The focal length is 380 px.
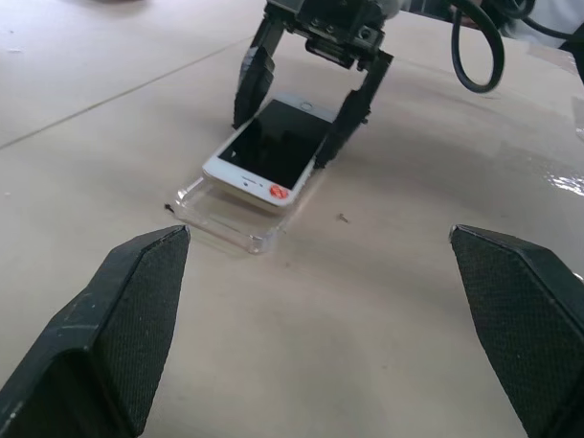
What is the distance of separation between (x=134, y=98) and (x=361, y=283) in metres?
0.24

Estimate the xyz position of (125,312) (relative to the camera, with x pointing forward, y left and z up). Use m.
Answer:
(0.064, 0.029, -0.016)

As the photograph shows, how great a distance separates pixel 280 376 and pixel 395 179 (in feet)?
0.54

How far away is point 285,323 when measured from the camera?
16.4 centimetres

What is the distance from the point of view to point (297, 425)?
131mm

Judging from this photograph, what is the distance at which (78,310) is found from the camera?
60 mm

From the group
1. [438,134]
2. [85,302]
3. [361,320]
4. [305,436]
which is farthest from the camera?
[438,134]

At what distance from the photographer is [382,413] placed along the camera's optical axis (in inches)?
5.35

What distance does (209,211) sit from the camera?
0.21 m

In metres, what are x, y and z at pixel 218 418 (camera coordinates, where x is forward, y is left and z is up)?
(0.127, 0.025, -0.068)

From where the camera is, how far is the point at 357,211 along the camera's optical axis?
230 mm

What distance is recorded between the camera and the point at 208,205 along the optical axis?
21.8 centimetres

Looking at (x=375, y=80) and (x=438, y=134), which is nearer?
(x=375, y=80)

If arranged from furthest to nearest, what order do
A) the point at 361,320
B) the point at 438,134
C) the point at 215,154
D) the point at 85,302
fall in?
the point at 438,134 → the point at 215,154 → the point at 361,320 → the point at 85,302

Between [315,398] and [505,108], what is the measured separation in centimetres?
36.2

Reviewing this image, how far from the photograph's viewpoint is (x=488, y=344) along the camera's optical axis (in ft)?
0.27

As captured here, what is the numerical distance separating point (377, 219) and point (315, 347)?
9.7 cm

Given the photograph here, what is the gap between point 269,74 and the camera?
25.3 centimetres

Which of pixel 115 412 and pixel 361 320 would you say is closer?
pixel 115 412

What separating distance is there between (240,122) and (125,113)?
0.325ft

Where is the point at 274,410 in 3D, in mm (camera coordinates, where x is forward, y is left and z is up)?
(133, 6, -69)

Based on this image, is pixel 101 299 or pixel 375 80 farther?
pixel 375 80
